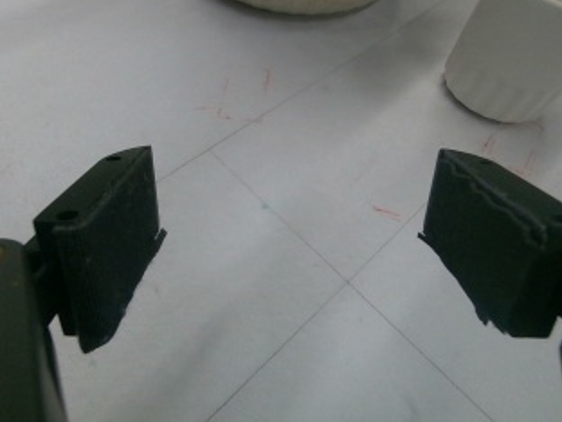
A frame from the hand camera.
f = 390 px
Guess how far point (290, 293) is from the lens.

~16.1 centimetres

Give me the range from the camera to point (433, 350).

~15.5 centimetres

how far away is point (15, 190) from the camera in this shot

~17.0 centimetres

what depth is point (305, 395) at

~14.1 centimetres

